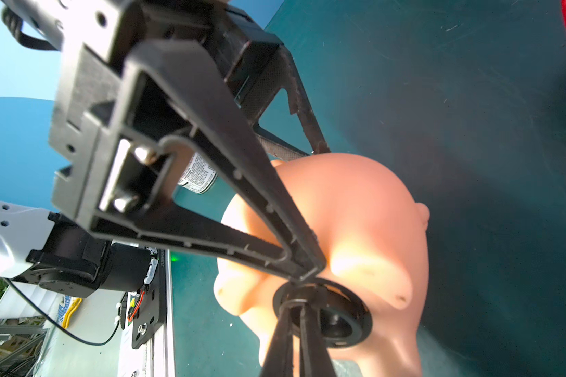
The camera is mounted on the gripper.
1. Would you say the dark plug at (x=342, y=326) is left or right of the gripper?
Right.
